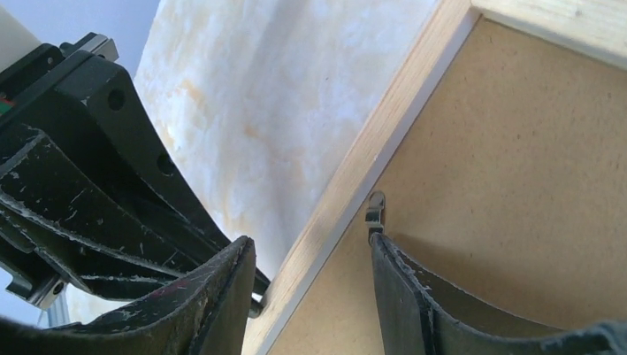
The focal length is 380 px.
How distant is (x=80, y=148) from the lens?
138mm

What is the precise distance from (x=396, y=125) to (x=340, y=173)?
0.119 feet

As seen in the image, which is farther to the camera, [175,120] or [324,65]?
[175,120]

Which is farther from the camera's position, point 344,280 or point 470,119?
point 344,280

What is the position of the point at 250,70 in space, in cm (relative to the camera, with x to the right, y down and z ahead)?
(-4.1, -7.1, 25.6)

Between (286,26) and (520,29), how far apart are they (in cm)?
14.1

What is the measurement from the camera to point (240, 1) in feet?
0.91

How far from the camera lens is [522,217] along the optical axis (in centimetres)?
12.1

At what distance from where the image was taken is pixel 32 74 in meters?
0.13

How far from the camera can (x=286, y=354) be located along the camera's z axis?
0.19m

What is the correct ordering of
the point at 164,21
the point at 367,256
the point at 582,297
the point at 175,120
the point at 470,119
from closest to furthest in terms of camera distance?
the point at 582,297 < the point at 470,119 < the point at 367,256 < the point at 175,120 < the point at 164,21

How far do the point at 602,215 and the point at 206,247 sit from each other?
5.66 inches

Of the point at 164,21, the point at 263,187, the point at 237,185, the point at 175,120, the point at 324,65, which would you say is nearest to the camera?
the point at 324,65

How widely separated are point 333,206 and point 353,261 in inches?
1.06

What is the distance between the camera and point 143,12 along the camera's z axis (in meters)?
0.45

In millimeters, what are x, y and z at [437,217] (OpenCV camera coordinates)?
(47, 15, 142)

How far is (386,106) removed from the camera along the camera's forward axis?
16.7 centimetres

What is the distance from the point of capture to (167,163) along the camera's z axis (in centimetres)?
16.0

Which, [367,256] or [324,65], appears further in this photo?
[324,65]

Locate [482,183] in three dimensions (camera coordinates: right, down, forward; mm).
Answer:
(59, 2, 132)

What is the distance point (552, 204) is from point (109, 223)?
0.487 ft

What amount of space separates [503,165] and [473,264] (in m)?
0.04

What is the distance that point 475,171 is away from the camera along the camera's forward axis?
13.5 cm
